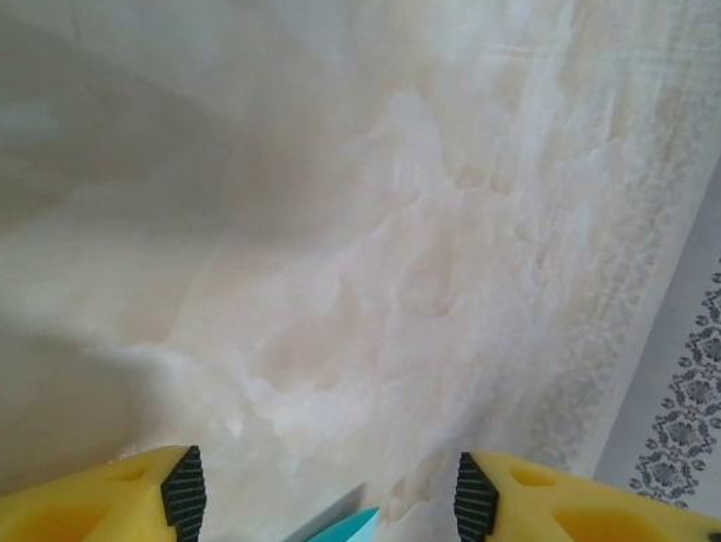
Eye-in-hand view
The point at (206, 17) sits 79 millimeters from the camera.
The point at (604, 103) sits 246 millimeters from the camera.
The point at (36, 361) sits 74 millimeters from the camera.
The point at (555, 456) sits 432 millimeters from the camera.
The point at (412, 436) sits 191 millimeters from the camera.
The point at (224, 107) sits 87 millimeters from the camera.
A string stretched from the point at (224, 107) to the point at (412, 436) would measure 140 millimeters.
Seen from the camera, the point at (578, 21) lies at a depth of 193 millimeters.
